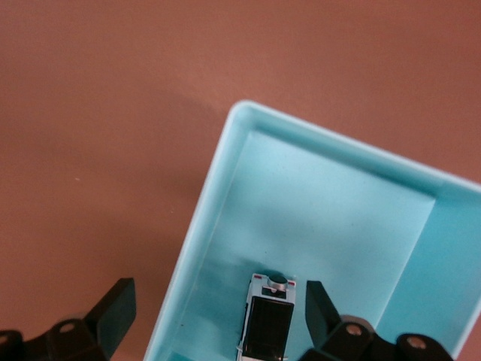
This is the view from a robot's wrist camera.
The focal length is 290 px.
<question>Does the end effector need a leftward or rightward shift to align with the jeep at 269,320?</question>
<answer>Right</answer>
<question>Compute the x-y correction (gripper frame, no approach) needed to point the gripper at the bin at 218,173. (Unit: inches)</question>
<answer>0.4 inches left, 2.2 inches up</answer>
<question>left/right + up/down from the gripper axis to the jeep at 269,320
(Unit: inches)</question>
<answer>1.5 inches right, 3.7 inches down</answer>
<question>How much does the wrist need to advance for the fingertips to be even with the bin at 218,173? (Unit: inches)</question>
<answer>3.7 inches</answer>
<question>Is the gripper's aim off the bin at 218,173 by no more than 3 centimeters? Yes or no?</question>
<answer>No</answer>
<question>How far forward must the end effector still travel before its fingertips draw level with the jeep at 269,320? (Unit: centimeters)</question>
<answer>11.6 centimeters</answer>
